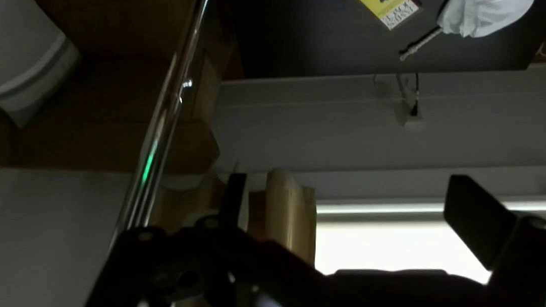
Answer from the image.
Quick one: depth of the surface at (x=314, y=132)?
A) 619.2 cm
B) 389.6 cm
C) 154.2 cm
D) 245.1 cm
C)
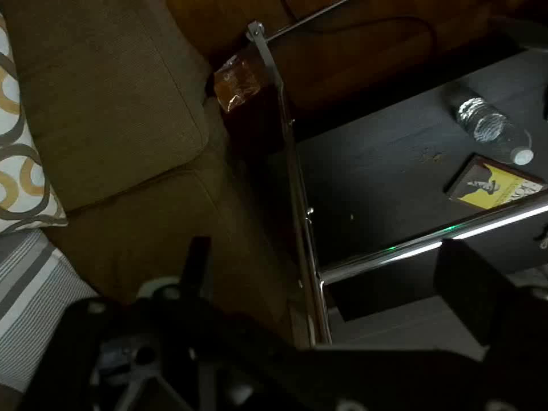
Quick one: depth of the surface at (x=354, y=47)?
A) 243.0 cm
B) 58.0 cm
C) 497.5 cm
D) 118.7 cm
D)
